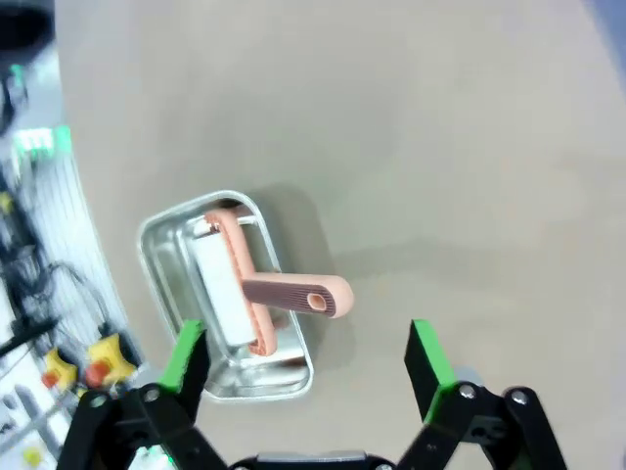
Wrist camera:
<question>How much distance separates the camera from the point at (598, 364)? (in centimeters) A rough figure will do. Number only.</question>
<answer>27</answer>
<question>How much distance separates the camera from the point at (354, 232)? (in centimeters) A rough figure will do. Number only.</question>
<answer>30</answer>
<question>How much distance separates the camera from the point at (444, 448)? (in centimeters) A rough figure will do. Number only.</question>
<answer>7</answer>
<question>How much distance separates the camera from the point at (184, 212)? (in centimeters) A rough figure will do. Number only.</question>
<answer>29</answer>
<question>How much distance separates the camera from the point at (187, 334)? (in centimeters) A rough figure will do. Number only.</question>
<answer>12</answer>
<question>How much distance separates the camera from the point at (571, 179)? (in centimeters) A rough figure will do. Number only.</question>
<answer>25</answer>
